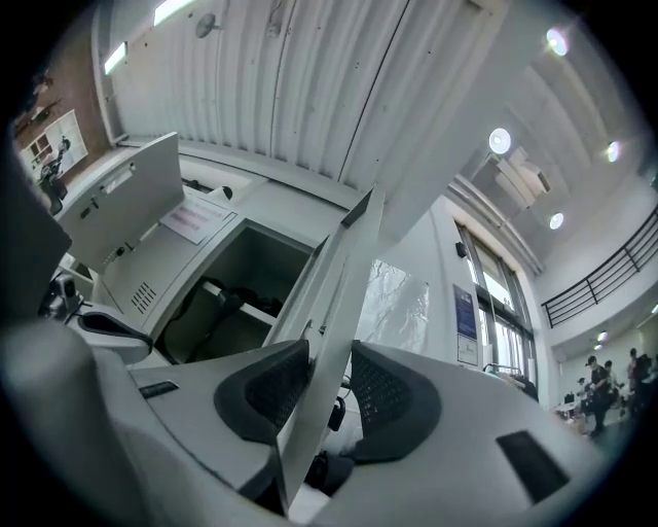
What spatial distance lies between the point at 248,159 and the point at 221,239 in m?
1.345

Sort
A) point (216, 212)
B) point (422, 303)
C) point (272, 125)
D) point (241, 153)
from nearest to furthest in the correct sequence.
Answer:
point (216, 212) → point (422, 303) → point (272, 125) → point (241, 153)

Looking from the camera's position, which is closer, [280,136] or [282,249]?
[282,249]

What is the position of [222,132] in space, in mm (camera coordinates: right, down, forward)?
(-1133, -1393, 1172)

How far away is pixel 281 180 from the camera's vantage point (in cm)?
127.4

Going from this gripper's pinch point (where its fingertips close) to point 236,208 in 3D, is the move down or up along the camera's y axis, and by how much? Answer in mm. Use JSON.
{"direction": "up", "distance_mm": 228}

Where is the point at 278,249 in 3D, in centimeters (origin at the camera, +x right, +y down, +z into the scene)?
(-16.4, -4.2, 49.0)

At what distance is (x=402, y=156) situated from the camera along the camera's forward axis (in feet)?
3.231

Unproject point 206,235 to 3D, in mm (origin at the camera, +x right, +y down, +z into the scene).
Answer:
(-343, -77, 367)

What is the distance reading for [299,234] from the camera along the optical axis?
45.5 centimetres

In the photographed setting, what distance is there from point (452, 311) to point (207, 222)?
5.172ft

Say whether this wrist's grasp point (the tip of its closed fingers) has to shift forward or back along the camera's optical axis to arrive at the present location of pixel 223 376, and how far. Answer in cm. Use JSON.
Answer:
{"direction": "back", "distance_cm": 5.8}

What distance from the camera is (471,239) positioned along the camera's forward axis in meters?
2.640

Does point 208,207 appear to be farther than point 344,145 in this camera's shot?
No

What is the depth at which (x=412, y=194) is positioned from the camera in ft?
3.134

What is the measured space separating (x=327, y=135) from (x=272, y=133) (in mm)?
515

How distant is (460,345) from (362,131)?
1740 millimetres

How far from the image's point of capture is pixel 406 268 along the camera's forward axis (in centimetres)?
113.8

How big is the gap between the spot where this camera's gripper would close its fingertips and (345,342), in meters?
0.021

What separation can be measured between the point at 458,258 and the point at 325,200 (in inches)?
61.60

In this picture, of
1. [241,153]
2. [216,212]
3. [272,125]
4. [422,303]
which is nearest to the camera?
[216,212]

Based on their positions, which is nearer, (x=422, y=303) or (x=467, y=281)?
(x=422, y=303)

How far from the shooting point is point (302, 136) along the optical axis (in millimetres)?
1097

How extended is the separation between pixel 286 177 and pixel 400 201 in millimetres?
966

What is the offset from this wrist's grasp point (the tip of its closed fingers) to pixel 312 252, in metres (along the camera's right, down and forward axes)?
(-0.041, -0.082, 0.345)

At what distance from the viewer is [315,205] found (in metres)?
1.254

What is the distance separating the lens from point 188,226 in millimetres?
363
